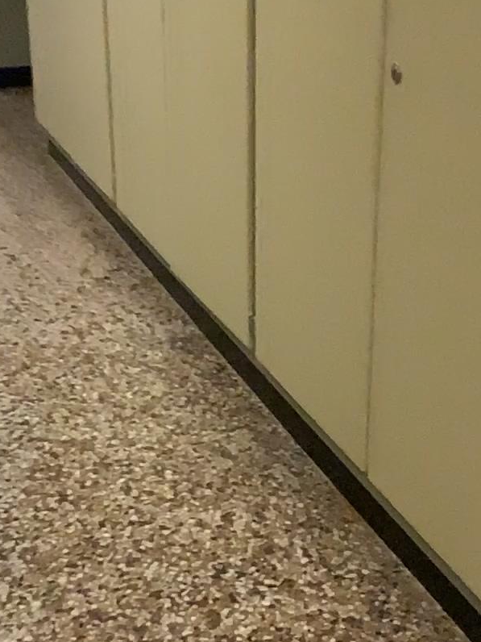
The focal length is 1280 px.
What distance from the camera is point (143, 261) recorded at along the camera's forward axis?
4095 millimetres

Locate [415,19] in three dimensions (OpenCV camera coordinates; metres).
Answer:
(0.28, -0.49, 2.10)

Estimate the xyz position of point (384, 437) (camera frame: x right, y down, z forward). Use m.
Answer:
(0.28, 0.22, 2.45)

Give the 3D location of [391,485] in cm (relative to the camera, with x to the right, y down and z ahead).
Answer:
(29, 32, 246)

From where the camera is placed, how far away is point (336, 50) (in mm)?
2423

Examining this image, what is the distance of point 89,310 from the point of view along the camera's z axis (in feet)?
12.4

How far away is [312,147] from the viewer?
259 cm

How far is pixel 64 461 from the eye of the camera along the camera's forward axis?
116 inches

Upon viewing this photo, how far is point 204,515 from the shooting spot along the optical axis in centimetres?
271

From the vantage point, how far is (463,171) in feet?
6.62

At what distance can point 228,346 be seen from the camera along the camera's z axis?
340cm

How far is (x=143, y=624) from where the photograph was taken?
92.5 inches
